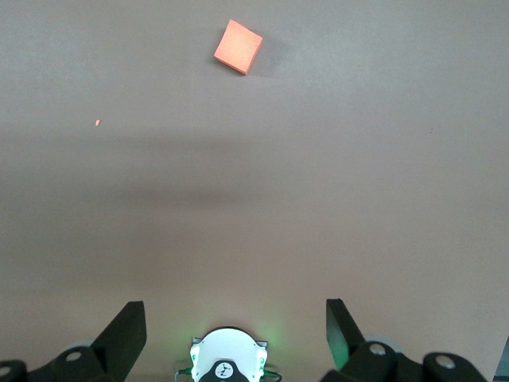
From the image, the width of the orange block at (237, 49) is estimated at 61 millimeters.
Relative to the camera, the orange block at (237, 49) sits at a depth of 520 millimeters.
